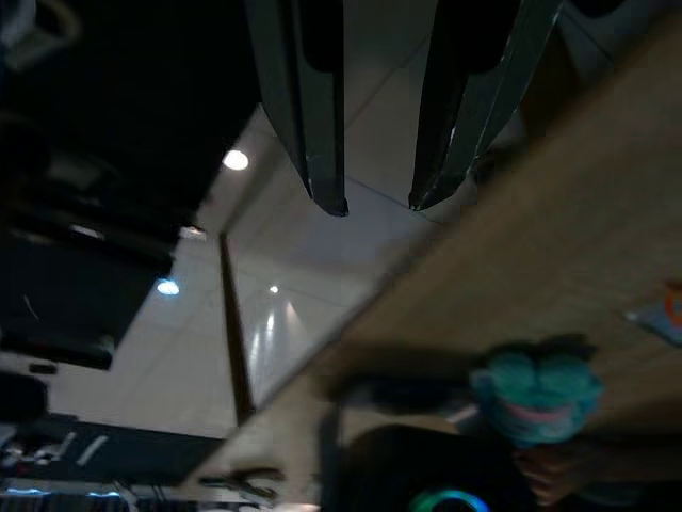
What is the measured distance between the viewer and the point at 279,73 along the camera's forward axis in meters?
0.069

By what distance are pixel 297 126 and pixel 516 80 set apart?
0.122ft

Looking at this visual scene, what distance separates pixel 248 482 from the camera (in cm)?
66.8

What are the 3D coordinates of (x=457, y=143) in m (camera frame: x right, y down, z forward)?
(0.022, -0.023, 0.082)

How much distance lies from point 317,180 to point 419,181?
6.0 centimetres

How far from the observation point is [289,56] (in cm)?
6.6

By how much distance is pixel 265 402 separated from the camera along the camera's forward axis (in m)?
0.410

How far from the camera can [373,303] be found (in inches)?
10.45

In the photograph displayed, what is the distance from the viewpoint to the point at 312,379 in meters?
0.349

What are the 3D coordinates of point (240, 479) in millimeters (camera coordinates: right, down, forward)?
(-163, 346, 679)

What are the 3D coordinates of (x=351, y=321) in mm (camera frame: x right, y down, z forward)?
(6, 39, 286)

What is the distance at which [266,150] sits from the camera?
1.135 m

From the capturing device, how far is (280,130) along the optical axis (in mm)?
79

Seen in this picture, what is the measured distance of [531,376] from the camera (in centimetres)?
29.8
